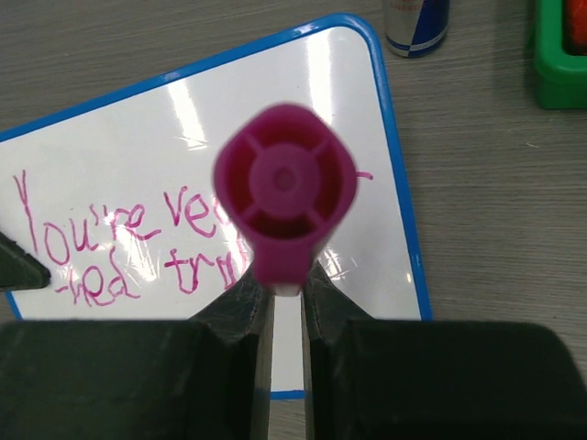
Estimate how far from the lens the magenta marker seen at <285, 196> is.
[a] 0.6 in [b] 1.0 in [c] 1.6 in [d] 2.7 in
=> [d] 2.7 in
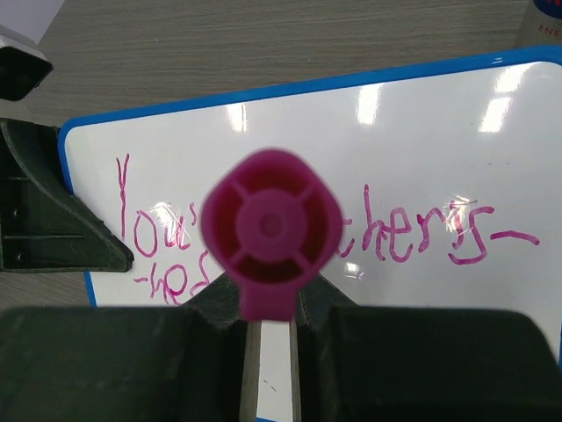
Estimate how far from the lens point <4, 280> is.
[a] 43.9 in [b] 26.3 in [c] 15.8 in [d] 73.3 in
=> [c] 15.8 in
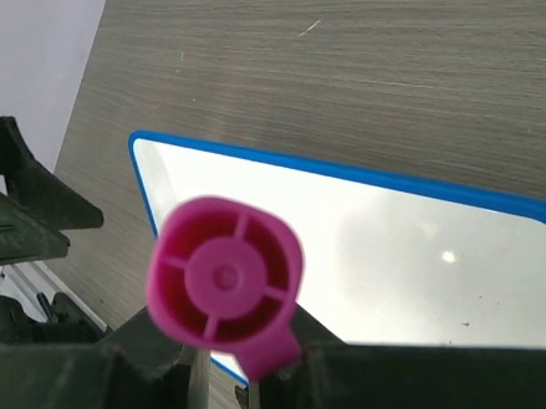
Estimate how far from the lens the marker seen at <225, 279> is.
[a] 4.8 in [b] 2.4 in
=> [b] 2.4 in
